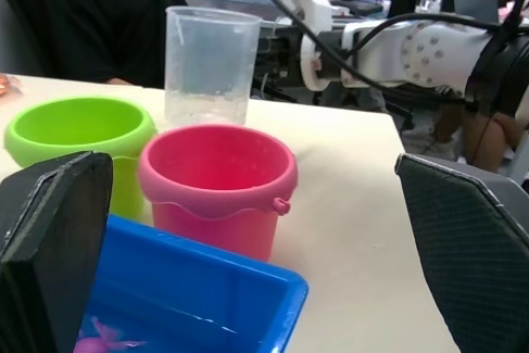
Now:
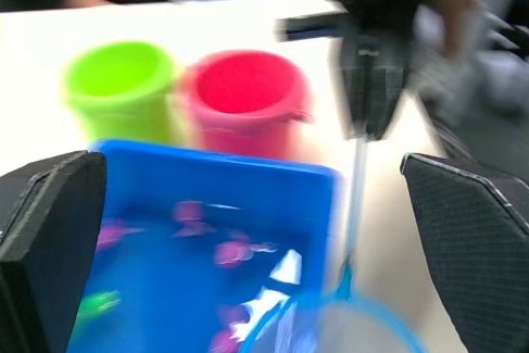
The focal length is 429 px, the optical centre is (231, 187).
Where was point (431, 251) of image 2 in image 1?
on the gripper
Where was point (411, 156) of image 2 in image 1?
on the gripper
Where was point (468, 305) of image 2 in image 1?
on the gripper
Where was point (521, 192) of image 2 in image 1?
on the gripper
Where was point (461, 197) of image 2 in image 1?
on the gripper
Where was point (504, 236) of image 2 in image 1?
on the gripper
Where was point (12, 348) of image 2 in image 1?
on the gripper
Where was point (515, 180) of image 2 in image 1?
on the gripper
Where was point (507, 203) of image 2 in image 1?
on the gripper
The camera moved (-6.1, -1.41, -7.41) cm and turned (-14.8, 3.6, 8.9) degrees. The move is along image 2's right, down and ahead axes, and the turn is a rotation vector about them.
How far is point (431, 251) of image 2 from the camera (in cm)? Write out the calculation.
Same point in image 1: it moves with the camera, so can't triangulate
Estimated depth ~ 8.9 cm
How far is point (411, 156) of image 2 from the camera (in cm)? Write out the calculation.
Same point in image 1: it moves with the camera, so can't triangulate
Estimated depth ~ 9.8 cm
